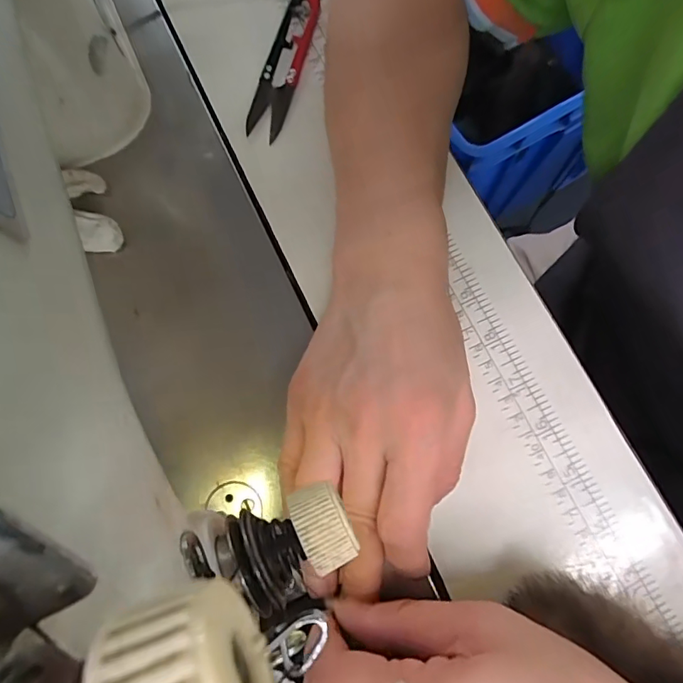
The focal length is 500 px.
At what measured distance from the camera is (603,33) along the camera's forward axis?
0.238m

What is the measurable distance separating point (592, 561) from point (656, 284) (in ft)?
0.462

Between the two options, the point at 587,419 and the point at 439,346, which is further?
the point at 587,419

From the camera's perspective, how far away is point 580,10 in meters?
0.237

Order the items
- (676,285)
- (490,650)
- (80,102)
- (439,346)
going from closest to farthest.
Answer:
1. (490,650)
2. (439,346)
3. (676,285)
4. (80,102)

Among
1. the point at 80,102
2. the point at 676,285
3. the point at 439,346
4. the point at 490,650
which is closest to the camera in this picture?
the point at 490,650

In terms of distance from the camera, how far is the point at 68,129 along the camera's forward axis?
27.4 centimetres

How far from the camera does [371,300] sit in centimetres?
22.3

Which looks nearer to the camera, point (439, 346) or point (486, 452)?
point (439, 346)

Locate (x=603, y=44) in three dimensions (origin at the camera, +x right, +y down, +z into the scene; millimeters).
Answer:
(132, -149, 242)

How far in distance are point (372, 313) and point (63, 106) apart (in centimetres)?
19.7

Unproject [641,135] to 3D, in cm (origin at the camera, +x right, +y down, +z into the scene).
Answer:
(15.3, -10.5, 24.5)

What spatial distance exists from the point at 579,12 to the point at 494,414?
0.204m

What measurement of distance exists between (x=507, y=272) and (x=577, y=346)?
16.3cm

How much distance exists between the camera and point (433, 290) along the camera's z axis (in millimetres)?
226

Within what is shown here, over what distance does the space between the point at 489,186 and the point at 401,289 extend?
2.159ft

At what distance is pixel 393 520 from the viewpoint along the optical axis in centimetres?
19.4

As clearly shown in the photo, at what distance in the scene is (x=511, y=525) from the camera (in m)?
0.243

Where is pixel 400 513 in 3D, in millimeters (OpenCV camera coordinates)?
(23, 66, 193)

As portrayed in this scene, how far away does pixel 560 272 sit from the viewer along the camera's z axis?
42.0cm

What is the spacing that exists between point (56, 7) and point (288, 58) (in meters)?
0.131

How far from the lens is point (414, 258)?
0.227 meters

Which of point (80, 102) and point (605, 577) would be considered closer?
point (605, 577)
